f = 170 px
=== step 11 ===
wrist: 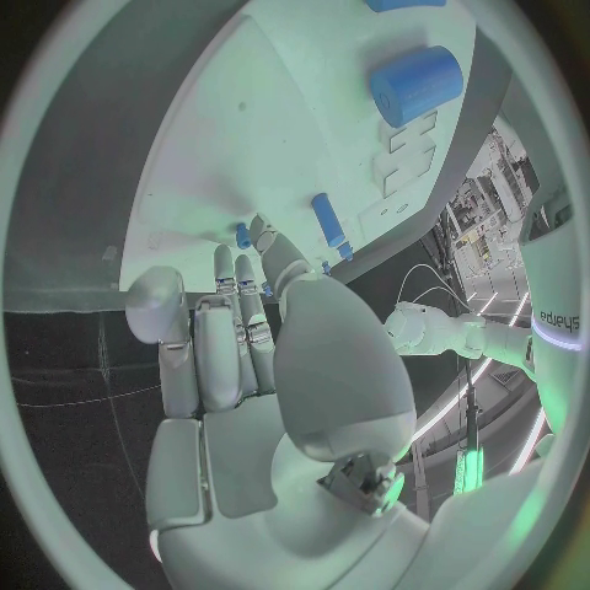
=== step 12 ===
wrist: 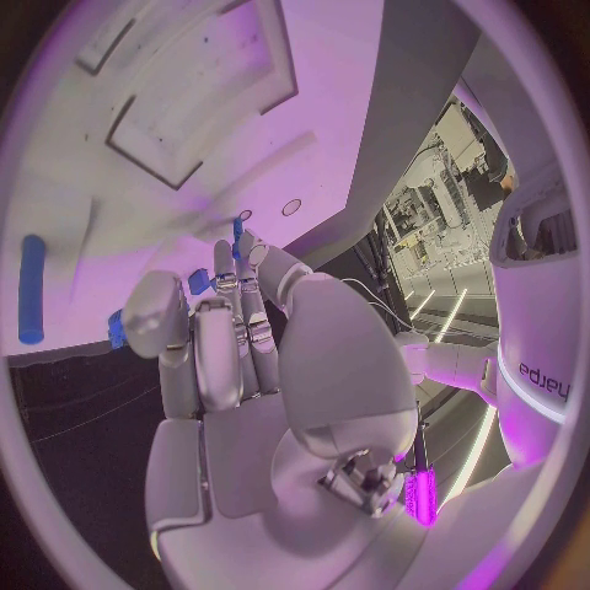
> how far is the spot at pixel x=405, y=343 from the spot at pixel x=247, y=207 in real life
Around 45.0 centimeters
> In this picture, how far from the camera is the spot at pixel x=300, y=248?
Around 31.9 centimeters
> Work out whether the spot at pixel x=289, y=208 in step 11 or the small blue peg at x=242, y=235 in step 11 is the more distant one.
The spot at pixel x=289, y=208 in step 11
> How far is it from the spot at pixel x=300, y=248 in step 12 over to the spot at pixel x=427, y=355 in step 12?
Around 39.9 centimeters
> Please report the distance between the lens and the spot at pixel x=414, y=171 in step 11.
Around 12.9 centimeters
